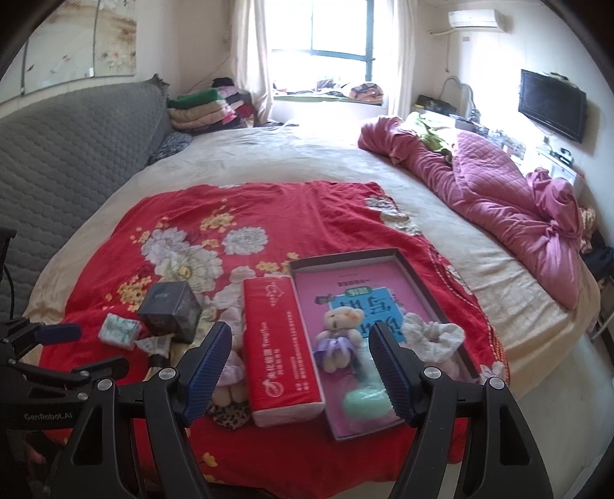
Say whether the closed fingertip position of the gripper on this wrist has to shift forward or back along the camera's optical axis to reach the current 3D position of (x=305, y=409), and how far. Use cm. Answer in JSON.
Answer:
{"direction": "forward", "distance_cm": 7.6}

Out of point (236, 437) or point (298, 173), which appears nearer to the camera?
point (236, 437)

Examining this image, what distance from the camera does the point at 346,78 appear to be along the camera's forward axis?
2.719m

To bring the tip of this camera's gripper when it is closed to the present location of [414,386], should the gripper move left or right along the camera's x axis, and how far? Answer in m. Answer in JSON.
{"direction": "right", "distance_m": 0.038}

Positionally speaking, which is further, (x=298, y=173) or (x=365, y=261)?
(x=298, y=173)

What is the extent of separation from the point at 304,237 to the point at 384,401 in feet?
1.256

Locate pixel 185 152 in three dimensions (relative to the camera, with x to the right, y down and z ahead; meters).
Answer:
(-0.684, -0.647, 1.161)

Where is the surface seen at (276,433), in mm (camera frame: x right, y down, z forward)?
(-31, 204, 230)

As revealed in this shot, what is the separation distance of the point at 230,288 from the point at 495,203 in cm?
81.1

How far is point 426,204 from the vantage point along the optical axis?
0.699 m

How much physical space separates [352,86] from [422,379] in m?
3.261

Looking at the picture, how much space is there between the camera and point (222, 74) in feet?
6.328

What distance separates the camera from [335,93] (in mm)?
2491

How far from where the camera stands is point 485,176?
0.618m

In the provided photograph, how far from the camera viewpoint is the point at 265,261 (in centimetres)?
46.7

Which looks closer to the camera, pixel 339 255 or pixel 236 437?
pixel 236 437

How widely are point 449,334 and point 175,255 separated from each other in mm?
554

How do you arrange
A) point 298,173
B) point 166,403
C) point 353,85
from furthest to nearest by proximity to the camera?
point 353,85
point 298,173
point 166,403

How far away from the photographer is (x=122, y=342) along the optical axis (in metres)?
0.286

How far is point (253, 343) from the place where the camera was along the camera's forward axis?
0.243m

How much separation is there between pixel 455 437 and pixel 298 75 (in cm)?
375.2

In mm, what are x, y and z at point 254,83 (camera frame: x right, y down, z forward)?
(-519, -1957, 1998)

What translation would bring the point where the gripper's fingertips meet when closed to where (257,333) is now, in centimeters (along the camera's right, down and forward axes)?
(-5.1, 4.2, 12.3)

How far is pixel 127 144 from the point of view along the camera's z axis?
0.909m

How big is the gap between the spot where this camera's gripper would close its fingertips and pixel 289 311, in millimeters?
153

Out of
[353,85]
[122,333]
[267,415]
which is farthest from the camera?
[353,85]

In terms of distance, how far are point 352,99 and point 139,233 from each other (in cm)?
292.9
